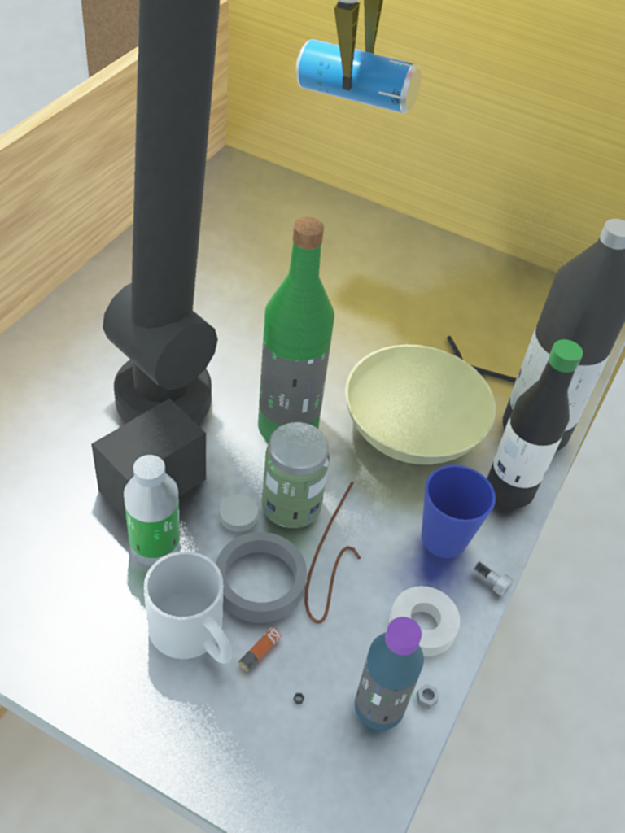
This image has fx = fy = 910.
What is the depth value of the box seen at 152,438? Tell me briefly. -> Seen from the camera, the box seen at 152,438 lies at a depth of 38.5 inches.
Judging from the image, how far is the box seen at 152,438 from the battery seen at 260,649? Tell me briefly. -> From the box seen at 152,438 to the battery seen at 260,649 it is 9.9 inches.
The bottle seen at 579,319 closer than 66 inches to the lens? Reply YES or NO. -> YES
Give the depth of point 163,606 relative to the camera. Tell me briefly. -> The depth of point 163,606 is 36.9 inches.
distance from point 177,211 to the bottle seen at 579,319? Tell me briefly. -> From point 177,211 to the bottle seen at 579,319 it is 17.1 inches.
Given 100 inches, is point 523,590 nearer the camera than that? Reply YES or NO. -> YES
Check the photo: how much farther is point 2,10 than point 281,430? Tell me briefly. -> The additional distance from the camera to point 2,10, beyond point 281,430, is 97.6 inches.
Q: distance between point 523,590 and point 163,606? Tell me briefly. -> Going straight from point 523,590 to point 163,606 covers 46.9 inches.
